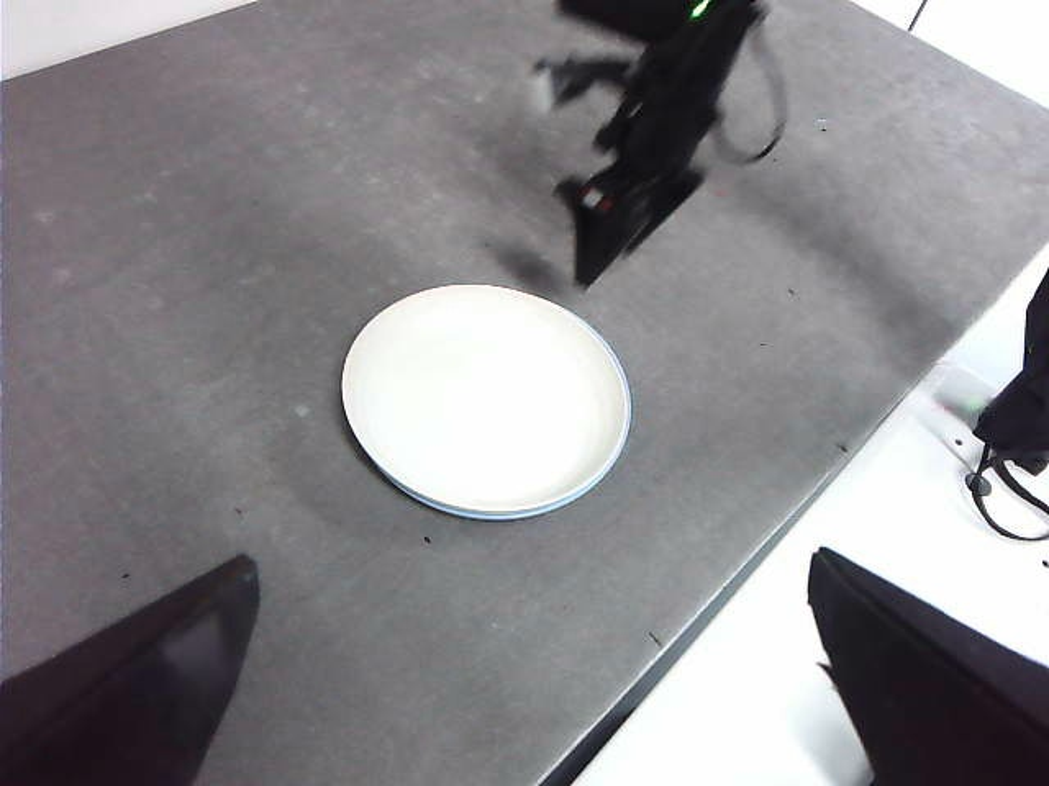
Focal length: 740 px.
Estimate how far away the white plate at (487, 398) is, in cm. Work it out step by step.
Physical span ≈ 21.0 cm
Edge pixels: (343, 402), (630, 402)
Apparent span = 630 − 343 = 287 px
Depth = focal length × physical span / apparent span = 740 × 21.0 / 287 = 54.1 cm
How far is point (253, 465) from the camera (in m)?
0.507
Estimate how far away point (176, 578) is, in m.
0.458
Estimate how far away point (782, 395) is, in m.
0.595
